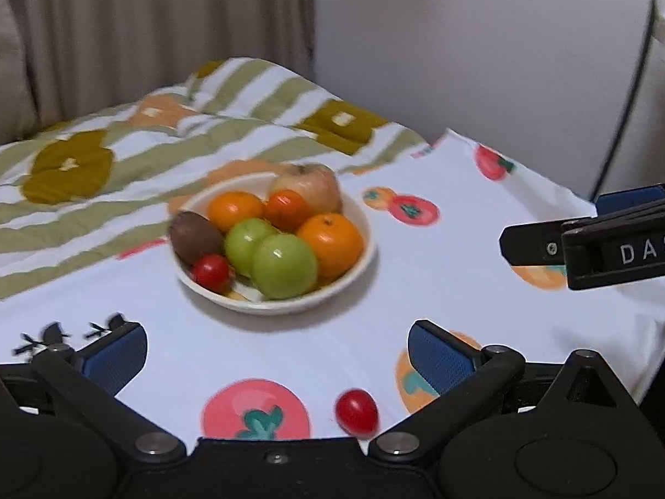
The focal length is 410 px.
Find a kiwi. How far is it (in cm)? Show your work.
Pixel: (195, 236)
Edges: (185, 211), (203, 257)
Apparent size = √((203 - 185)² + (257 - 211)²) = 49 px
Actual size ≈ 4.5 cm
Distance = focal length · actual size / apparent size = 410 · 4.5 / 49 = 37.7 cm
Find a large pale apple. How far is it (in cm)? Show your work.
Pixel: (311, 184)
Edges: (283, 173), (340, 199)
Apparent size = √((340 - 283)² + (199 - 173)²) = 63 px
Actual size ≈ 6.2 cm
Distance = focal length · actual size / apparent size = 410 · 6.2 / 63 = 40.3 cm
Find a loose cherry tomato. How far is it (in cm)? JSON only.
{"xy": [357, 410], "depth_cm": 25.1}
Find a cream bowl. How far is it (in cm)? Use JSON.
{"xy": [276, 305], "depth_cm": 31.4}
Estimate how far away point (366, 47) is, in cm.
123.1
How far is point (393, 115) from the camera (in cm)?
125.9
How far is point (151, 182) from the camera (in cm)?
85.3
